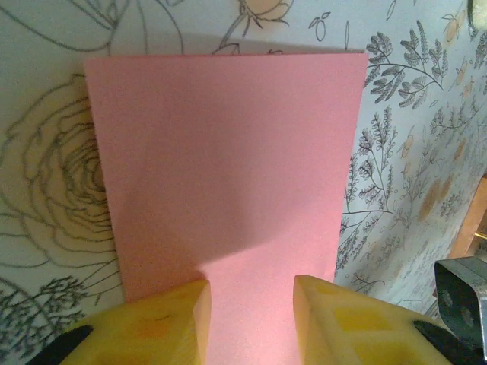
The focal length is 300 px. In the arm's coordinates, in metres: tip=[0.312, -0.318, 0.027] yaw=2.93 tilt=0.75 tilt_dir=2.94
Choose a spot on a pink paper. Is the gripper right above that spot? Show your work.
Pink paper: pixel (225, 150)
Where the gripper would land: (234, 277)
Offset right in the picture ≈ -0.002 m
Offset up in the picture ≈ 0.046 m
Picture right, in the arm's axes = (cos(yaw), sin(yaw)) = (cos(2.93), sin(2.93)) = (-0.978, 0.210)
Picture up, in the arm's axes = (-sin(yaw), cos(yaw)) = (-0.210, -0.978)
Move = offset right * picture right + offset up * picture up = -0.002 * (-0.978, 0.210) + 0.046 * (-0.210, -0.978) = (-0.008, -0.045) m
New position = tip + move = (0.312, -0.318) + (-0.008, -0.045) = (0.304, -0.363) m
Distance to move = sqrt((-0.008)^2 + (-0.045)^2) = 0.046 m
Lined up (within 0.02 m)? 0.046 >= 0.02, so no
